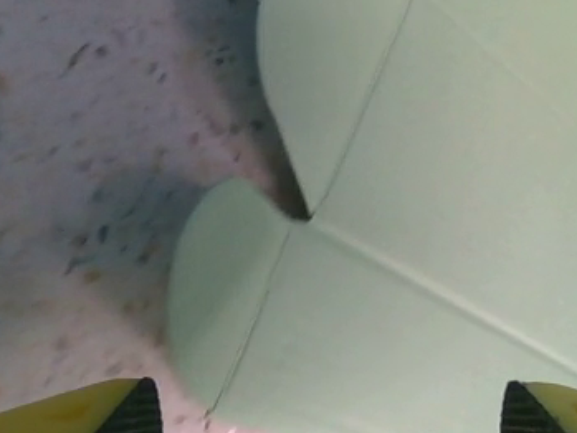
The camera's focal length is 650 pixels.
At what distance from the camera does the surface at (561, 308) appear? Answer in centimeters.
It's about 18.1 centimeters away.
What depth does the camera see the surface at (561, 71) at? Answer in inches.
6.7 inches, roughly.
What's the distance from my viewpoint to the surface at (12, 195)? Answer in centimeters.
Approximately 10.7 centimeters.
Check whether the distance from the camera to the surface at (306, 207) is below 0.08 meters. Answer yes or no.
No.
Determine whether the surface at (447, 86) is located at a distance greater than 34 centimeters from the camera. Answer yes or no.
No.
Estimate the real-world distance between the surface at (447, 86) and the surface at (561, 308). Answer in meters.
approx 0.076 meters
